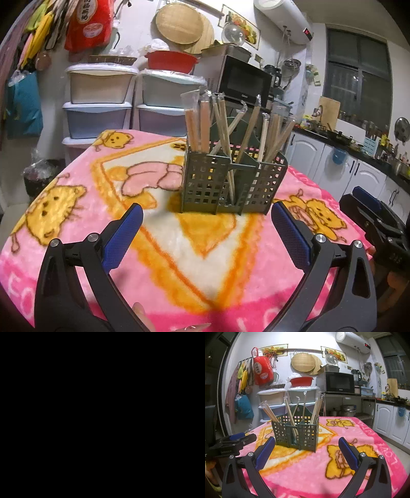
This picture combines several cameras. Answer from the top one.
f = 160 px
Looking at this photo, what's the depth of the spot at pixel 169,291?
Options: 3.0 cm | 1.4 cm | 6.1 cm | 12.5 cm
12.5 cm
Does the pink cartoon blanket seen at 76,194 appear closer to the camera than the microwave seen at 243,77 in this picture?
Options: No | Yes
Yes
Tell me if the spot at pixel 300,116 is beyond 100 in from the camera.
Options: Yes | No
No
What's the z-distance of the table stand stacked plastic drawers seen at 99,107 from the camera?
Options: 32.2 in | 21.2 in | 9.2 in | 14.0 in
21.2 in
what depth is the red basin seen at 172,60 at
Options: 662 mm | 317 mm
662 mm
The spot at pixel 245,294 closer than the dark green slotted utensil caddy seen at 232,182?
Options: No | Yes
Yes
